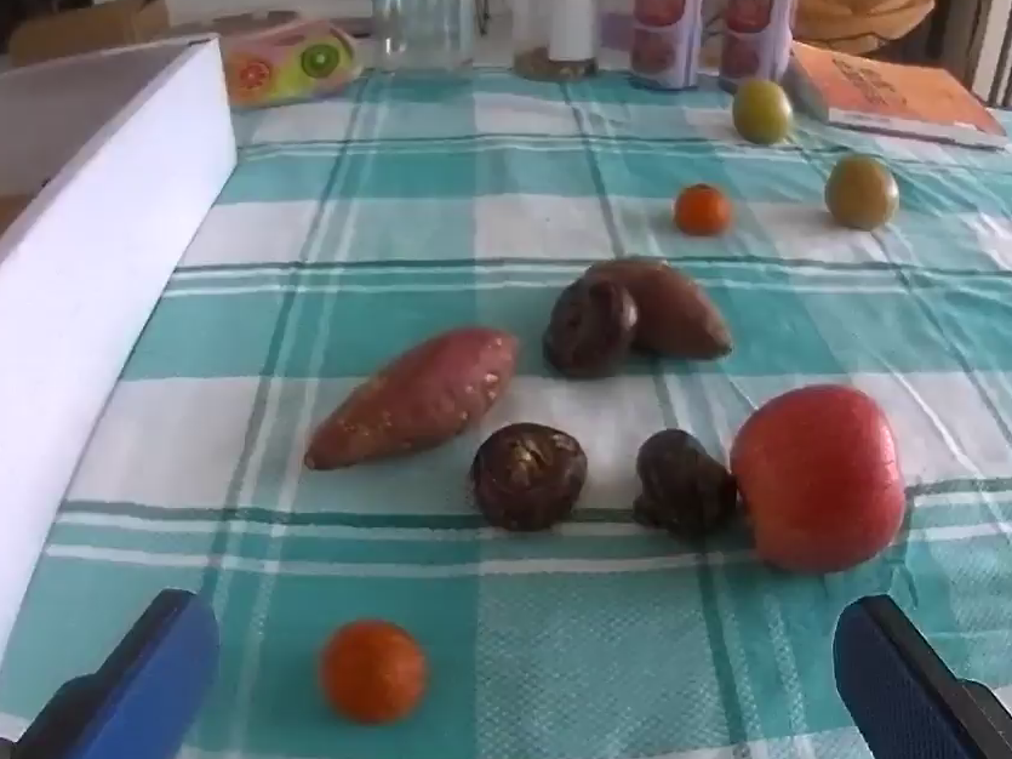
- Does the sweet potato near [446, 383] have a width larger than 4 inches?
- No
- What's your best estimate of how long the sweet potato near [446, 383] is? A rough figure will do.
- Roughly 4 inches
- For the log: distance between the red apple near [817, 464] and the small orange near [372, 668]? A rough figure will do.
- Roughly 6 inches
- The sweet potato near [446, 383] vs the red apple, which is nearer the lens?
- The red apple
